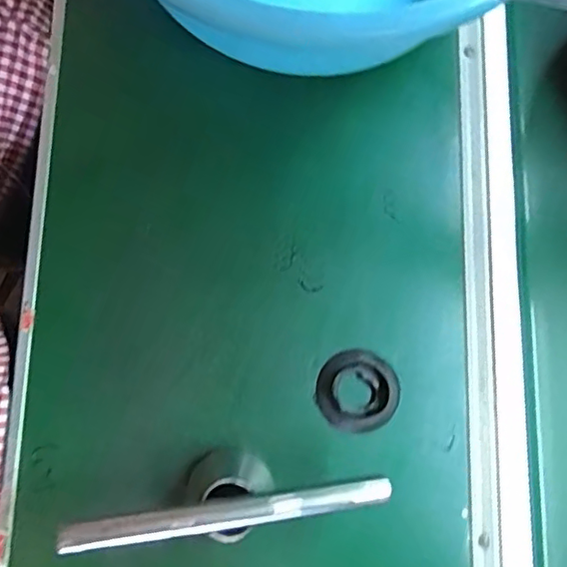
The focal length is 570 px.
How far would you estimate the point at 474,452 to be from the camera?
0.437m

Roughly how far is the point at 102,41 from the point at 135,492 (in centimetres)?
41.2

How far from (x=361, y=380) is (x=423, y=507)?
104 mm

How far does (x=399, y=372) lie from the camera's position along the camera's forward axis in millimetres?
433

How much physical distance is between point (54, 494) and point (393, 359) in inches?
10.42

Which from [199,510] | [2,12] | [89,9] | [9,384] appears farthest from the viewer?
[89,9]

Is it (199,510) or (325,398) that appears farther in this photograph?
(325,398)

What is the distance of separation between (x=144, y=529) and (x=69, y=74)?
424 millimetres

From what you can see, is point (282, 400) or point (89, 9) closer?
point (282, 400)

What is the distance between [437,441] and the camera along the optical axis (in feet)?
1.419

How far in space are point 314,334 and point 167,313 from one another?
0.118 m

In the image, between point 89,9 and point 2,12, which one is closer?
point 2,12

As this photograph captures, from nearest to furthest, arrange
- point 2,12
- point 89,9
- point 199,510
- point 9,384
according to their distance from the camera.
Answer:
1. point 199,510
2. point 9,384
3. point 2,12
4. point 89,9

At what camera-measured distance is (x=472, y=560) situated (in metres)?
0.419

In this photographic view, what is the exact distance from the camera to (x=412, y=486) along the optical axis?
0.426m

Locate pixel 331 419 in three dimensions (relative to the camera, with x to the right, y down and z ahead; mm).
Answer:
(36, 101, 424)

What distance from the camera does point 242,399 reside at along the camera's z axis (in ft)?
1.384

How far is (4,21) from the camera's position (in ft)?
1.457

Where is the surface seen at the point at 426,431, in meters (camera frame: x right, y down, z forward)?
(0.108, 0.111, 0.432)

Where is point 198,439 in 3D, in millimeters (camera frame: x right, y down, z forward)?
(-61, 112, 413)

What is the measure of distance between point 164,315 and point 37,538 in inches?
7.08

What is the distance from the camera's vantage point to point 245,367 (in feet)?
1.400

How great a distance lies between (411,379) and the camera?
1.423 ft
